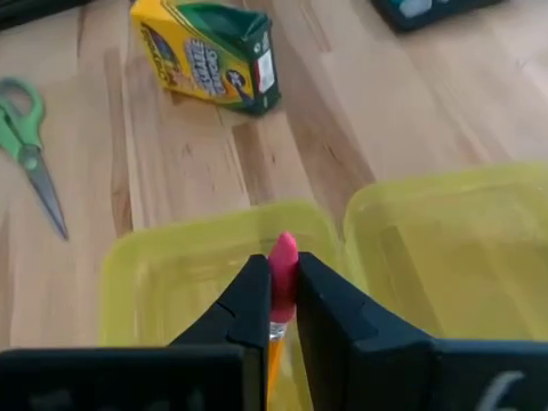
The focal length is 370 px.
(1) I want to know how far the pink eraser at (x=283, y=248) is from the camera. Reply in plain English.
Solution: It's about 100 mm away.
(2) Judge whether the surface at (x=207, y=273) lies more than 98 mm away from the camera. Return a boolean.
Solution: True
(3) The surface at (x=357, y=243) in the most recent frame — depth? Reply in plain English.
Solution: The depth is 241 mm.
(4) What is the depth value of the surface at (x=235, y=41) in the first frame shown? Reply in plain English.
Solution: 238 mm from the camera.
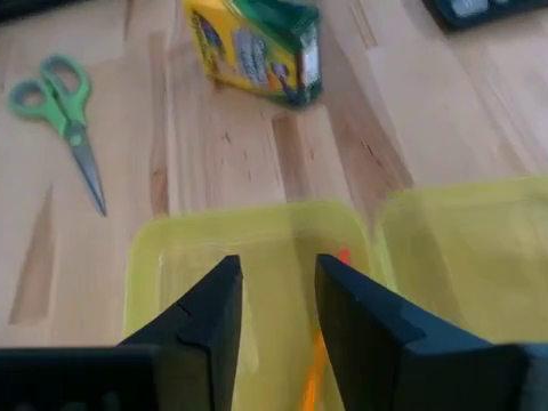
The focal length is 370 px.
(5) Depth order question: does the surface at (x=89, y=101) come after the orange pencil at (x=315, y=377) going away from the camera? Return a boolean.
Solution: True
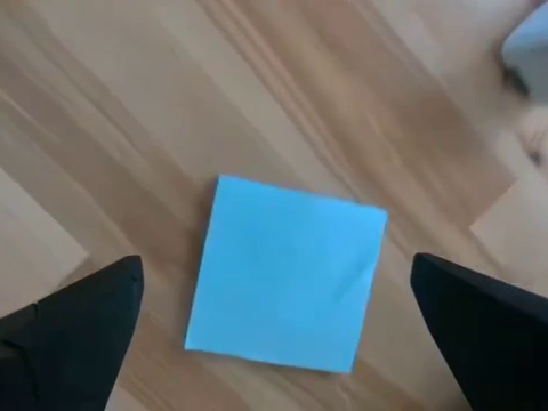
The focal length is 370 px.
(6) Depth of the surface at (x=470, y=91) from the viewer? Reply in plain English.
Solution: Depth: 183 mm.
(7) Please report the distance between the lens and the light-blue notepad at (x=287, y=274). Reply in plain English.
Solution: I'd say 165 mm.
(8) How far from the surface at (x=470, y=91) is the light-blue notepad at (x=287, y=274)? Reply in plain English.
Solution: It comes to 123 mm.
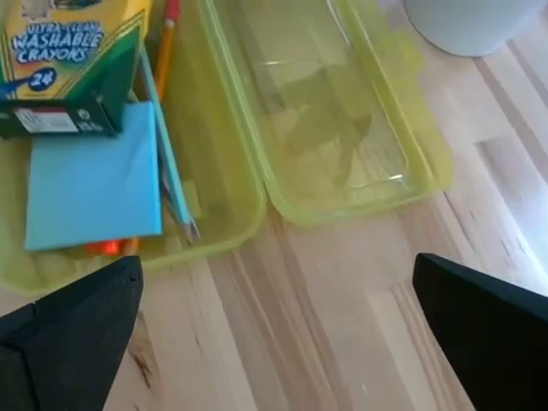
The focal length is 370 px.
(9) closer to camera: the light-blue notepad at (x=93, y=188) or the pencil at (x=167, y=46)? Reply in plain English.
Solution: The nearer one is the light-blue notepad.
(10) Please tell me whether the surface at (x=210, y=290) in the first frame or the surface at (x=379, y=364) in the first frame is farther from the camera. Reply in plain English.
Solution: I think the surface at (x=210, y=290) in the first frame.
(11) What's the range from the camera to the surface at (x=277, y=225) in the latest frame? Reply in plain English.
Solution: The camera is 239 mm from the surface at (x=277, y=225) in the latest frame.
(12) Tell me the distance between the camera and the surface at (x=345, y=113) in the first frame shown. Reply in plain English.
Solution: Depth: 287 mm.
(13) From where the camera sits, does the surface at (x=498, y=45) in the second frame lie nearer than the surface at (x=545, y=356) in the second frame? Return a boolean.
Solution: False
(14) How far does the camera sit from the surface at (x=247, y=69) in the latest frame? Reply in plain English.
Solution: Somewhere near 270 mm.
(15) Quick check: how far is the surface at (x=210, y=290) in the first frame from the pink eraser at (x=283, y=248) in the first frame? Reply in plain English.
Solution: That's roughly 148 mm.
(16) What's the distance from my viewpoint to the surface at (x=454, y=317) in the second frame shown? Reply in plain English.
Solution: 221 mm or so.
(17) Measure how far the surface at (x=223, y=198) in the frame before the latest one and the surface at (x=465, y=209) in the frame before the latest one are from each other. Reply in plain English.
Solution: Somewhere around 119 mm.
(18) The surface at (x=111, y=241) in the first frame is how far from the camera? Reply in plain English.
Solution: The camera is 259 mm from the surface at (x=111, y=241) in the first frame.
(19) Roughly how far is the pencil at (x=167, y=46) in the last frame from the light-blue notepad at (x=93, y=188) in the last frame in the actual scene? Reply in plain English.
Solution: Estimated: 121 mm.
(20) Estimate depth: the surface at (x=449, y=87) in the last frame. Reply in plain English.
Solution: Roughly 310 mm.
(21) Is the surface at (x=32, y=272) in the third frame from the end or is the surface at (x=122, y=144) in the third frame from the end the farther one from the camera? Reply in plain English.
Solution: I think the surface at (x=122, y=144) in the third frame from the end.
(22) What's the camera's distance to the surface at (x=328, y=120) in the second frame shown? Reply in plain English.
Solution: Its depth is about 291 mm.
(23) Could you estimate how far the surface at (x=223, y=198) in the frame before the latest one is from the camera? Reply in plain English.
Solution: The depth is 156 mm.
